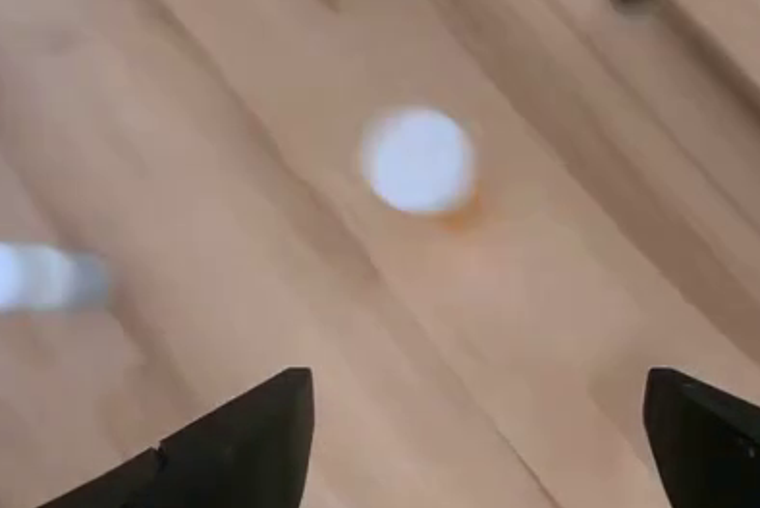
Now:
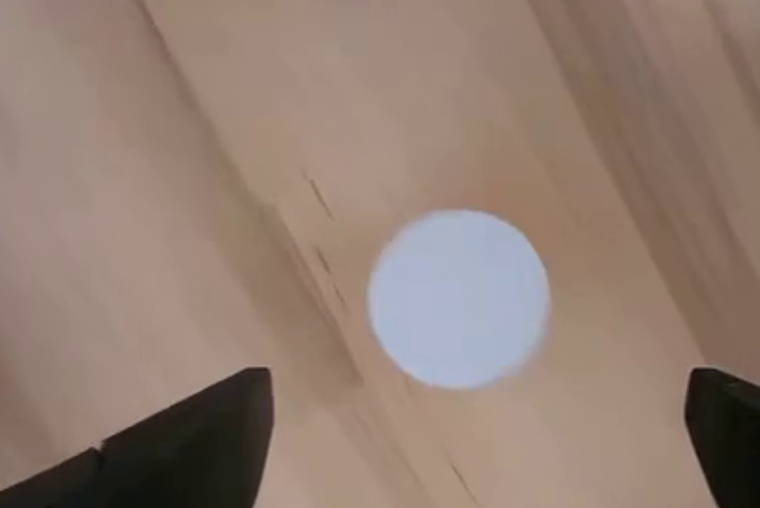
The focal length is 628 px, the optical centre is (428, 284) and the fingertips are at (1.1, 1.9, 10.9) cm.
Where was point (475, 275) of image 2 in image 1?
[428, 139]
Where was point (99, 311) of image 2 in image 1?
[212, 278]
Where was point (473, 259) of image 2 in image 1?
[425, 131]
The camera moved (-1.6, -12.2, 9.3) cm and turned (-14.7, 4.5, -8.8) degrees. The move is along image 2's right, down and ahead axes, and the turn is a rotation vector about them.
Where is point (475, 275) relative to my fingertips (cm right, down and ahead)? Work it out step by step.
In image 1: (428, 139)
Lens distortion: small
Without the rotation = (428, 139) rotated by (14.7, -4.5, 8.8) degrees = (414, -48)
Disparity in y = -48 - 275 = -323 px
Pixels from centre = -48 - 284 = -332 px
Depth = (focal length × move down - pixels from centre × move ahead) / disparity = (628 × (-12.2) - (-332) × 9.3) / (-323) = (-7661.6 - (-3087.6)) / (-323) = -4574 / (-323) = 14.2 cm
Right of the camera = (x - centre x) × depth / focal length = (475 - 428) × 14.2 / 628 = 1.1 cm
Down from the camera = (y - centre y) × depth / focal length = (275 - 284) × 14.2 / 628 = -0.2 cm
Offset = (right, down, depth) - fingertips = (1.1, -0.2, 14.2) - (1.1, 1.9, 10.9) = (0.0, -2.1, 3.3) cm
Between the fingers? no
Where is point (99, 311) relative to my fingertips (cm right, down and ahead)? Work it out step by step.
In image 1: (212, 278)
Lens distortion: small
Without the rotation = (212, 278) rotated by (14.7, -4.5, 8.8) degrees = (161, 70)
Disparity in y = 70 - 311 = -241 px
Pixels from centre = 70 - 284 = -214 px
Depth = (focal length × move down - pixels from centre × move ahead) / disparity = (628 × (-12.2) - (-214) × 9.3) / (-241) = (-7661.6 - (-1990.2)) / (-241) = -5671.4 / (-241) = 23.5 cm
Right of the camera = (x - centre x) × depth / focal length = (99 - 428) × 23.5 / 628 = -12.3 cm
Down from the camera = (y - centre y) × depth / focal length = (311 - 284) × 23.5 / 628 = 1.0 cm
Offset = (right, down, depth) - fingertips = (-12.3, 1.0, 23.5) - (1.1, 1.9, 10.9) = (-13.4, -0.9, 12.6) cm
Between the fingers? no
